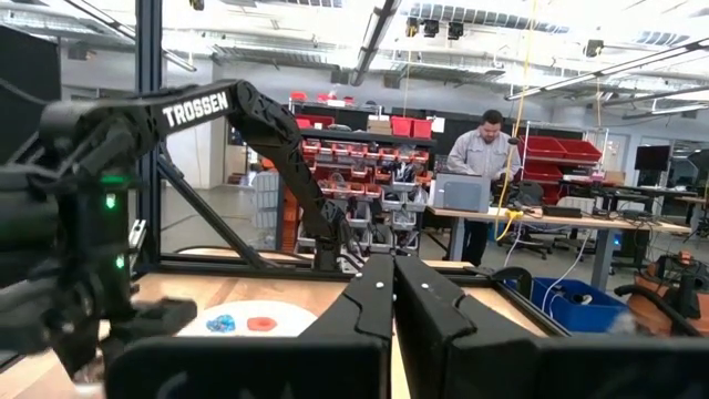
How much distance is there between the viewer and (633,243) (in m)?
3.57

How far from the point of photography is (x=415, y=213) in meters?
2.36

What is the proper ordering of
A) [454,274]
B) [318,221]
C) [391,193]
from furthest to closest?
1. [391,193]
2. [454,274]
3. [318,221]

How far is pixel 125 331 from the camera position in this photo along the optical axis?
0.31 meters

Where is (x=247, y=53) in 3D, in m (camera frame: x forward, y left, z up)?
(4.700, 1.437, 1.950)

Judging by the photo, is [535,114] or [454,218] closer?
[454,218]

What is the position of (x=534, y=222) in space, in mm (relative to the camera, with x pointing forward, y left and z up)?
(2316, -1158, -135)

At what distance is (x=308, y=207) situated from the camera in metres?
0.67

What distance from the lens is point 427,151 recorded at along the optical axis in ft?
8.04

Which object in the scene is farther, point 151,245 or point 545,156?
point 545,156

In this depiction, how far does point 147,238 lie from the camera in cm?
70.9

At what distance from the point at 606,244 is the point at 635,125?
3.22 meters

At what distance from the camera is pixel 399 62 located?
474.0 cm

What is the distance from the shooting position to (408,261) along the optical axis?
0.316ft

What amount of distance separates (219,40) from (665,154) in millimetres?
5178

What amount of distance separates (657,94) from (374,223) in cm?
487.4

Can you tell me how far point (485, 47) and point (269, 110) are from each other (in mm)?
4625

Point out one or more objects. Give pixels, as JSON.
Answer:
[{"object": "person", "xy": [484, 145]}]
